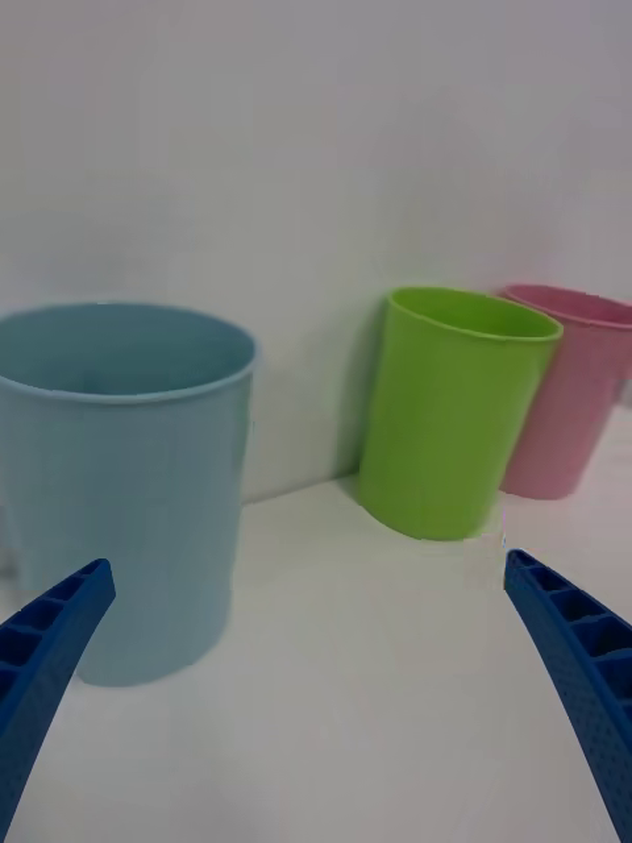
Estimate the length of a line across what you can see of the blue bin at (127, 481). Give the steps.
Physical size ~ 26.6 cm
Edge pixels: (127, 304), (127, 685)
Size in the image = 685 - 304 = 381 px
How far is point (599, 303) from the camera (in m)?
0.624
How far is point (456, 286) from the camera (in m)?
0.569
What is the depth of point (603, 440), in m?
0.793
